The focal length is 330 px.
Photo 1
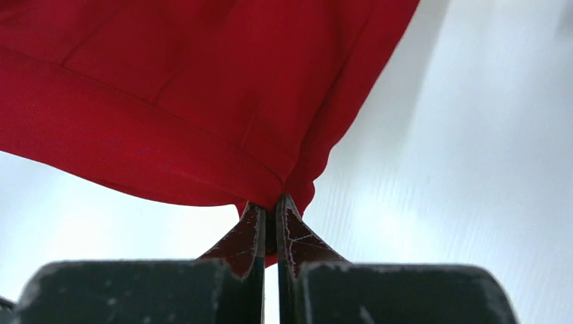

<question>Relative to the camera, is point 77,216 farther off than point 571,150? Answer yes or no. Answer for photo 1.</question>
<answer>yes</answer>
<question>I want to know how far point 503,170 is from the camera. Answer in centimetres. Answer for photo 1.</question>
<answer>27.3 centimetres</answer>
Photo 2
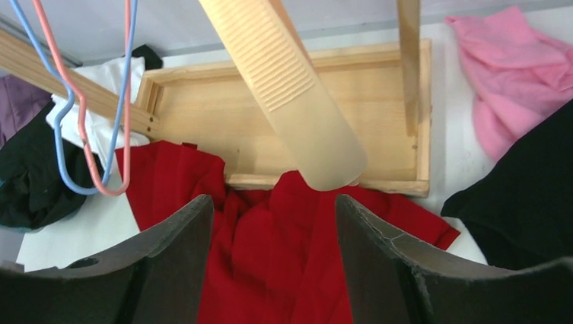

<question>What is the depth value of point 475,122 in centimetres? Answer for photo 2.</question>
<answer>48.7 centimetres</answer>
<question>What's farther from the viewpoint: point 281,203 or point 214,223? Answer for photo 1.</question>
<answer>point 214,223</answer>
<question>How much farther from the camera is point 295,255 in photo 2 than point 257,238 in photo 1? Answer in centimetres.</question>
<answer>39.8 centimetres</answer>
